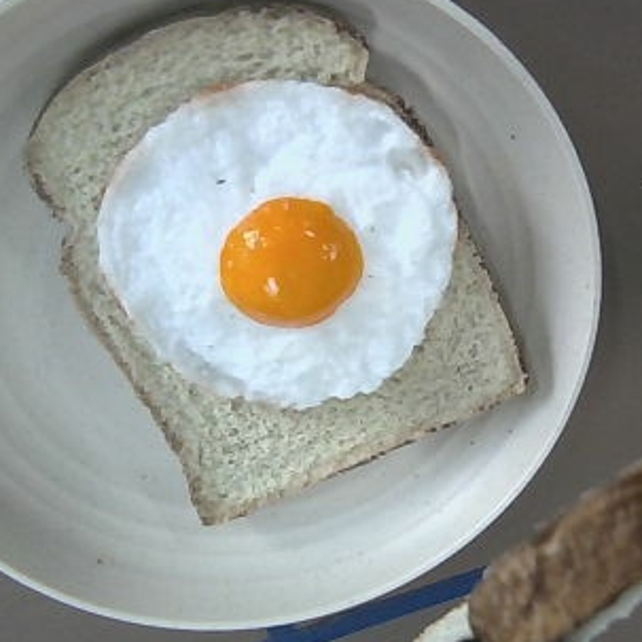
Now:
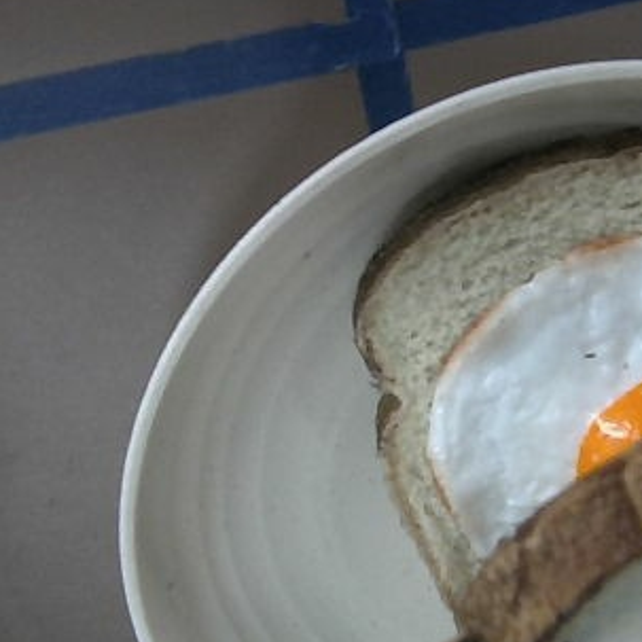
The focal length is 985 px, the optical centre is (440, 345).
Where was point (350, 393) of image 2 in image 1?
[43, 228]
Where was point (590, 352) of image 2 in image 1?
[220, 179]
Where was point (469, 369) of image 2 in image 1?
[121, 196]
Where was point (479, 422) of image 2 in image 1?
[138, 241]
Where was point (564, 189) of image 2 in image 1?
[182, 44]
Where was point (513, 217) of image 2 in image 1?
[144, 68]
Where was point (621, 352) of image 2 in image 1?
[247, 178]
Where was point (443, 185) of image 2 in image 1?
[88, 45]
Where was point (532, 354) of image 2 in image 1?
[173, 182]
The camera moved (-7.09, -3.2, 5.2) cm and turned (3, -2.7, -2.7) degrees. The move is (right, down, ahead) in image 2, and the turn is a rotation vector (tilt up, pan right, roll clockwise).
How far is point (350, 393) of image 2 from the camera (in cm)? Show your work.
Match in image 1: (43, 228)
Lens distortion: small
Without the rotation = (43, 228) rotated by (-3, 2.7, 2.7) degrees = (102, 265)
Disparity in x = 102 − 350 = -248 px
Pixels from centre = 102 − 440 = -338 px
Depth = (focal length × move right − pixels from centre × move ahead) / disparity = (985 × (-7.09) − (-338) × 5.2) / (-248) = (-6983.65 − (-1757.6)) / (-248) = -5226.05 / (-248) = 21.1 cm
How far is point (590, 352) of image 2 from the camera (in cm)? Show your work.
Match in image 1: (220, 179)
Lens distortion: small
Without the rotation = (220, 179) rotated by (-3, 2.7, 2.7) degrees = (276, 224)
Disparity in x = 276 − 590 = -314 px
Pixels from centre = 276 − 440 = -164 px
Depth = (focal length × move right − pixels from centre × move ahead) / disparity = (985 × (-7.09) − (-164) × 5.2) / (-314) = (-6983.65 − (-852.8)) / (-314) = -6130.85 / (-314) = 19.5 cm
